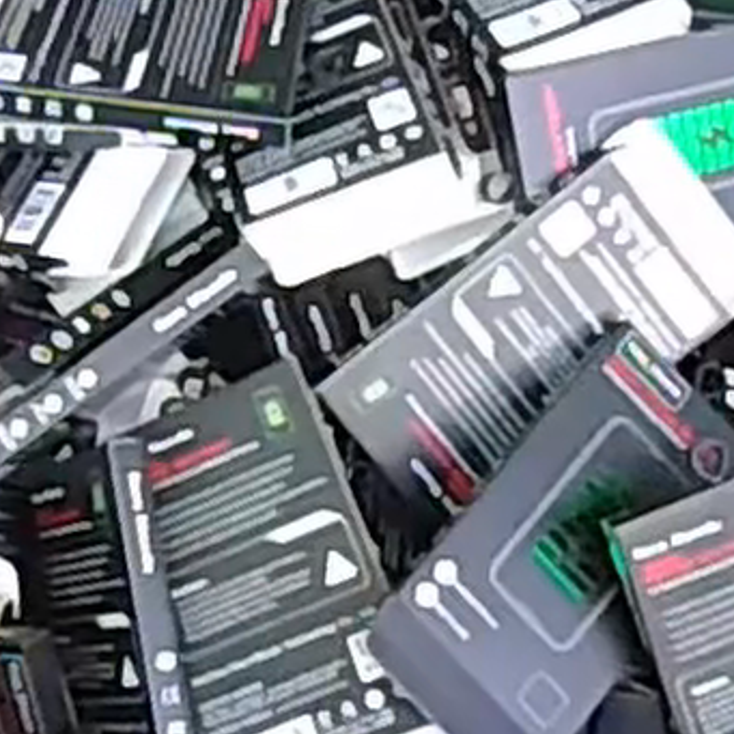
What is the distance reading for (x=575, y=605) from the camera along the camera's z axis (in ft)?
1.821

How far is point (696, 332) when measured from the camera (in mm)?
596

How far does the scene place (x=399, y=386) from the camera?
58.6 cm

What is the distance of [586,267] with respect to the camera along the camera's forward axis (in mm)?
589

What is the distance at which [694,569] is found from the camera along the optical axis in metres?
0.532

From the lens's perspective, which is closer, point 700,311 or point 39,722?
point 39,722

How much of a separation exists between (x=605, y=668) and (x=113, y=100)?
259 millimetres

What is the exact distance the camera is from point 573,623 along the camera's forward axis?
21.81 inches

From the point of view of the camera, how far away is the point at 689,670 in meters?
0.543

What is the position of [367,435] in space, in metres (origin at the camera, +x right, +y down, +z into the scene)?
(0.000, 0.025, 0.590)

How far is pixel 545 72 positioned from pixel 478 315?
9.3cm

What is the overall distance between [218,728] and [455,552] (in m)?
0.096

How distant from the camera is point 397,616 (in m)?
0.530

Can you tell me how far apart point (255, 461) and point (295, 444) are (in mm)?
15

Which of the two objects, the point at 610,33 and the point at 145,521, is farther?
the point at 610,33

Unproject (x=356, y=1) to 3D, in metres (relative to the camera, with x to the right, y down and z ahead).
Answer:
(-0.004, -0.141, 0.619)

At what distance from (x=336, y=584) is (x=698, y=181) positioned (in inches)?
7.77

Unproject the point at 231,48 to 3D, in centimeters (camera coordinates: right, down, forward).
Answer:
(-4.9, -11.6, 58.6)

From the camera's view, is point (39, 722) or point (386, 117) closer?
point (39, 722)

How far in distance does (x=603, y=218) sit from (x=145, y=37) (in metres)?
0.179

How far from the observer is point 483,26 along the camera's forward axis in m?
0.610
